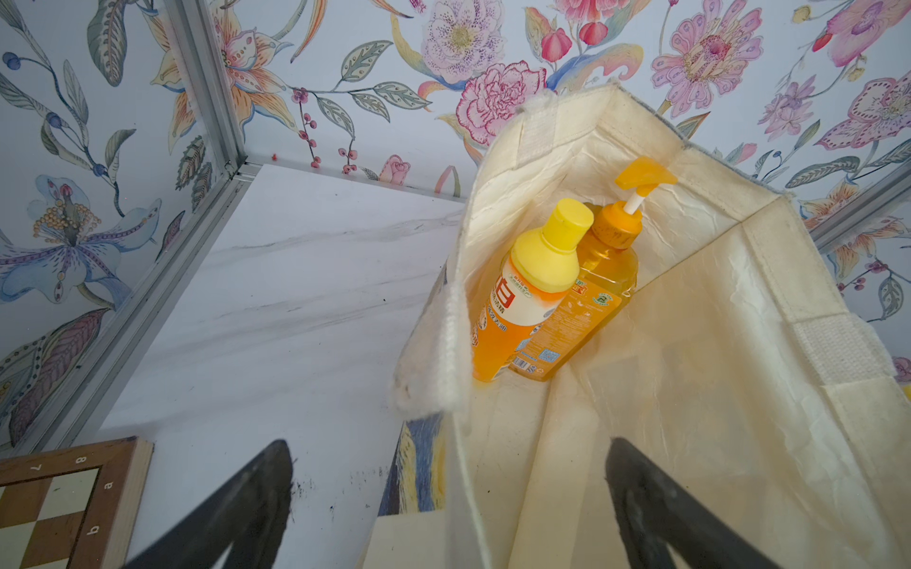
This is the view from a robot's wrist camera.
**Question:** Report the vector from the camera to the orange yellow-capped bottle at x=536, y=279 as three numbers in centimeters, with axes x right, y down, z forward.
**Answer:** (6.2, 0.1, 23.4)

